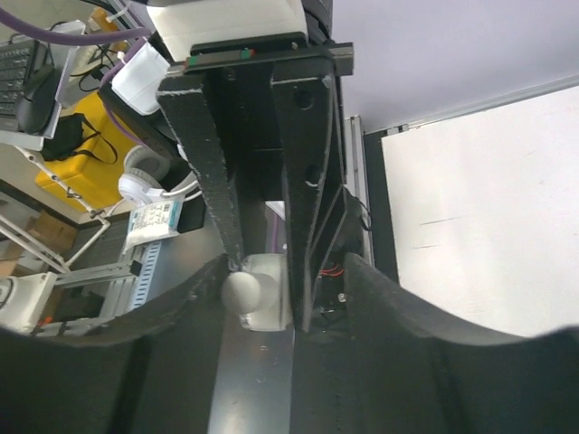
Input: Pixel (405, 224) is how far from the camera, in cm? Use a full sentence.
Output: The camera sees pixel (405, 224) at a depth of 57.0 cm.
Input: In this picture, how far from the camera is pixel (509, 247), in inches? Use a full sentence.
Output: Along the camera's viewing axis, pixel (509, 247) is 19.0 in out.
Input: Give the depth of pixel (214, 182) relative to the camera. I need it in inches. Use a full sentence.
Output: Pixel (214, 182) has a depth from the camera of 6.3 in.
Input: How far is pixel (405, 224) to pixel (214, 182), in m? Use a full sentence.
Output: Pixel (405, 224) and pixel (214, 182) are 0.466 m apart.
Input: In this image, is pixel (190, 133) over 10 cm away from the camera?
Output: Yes
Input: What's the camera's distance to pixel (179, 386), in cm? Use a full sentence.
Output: Pixel (179, 386) appears at a camera distance of 8.5 cm.
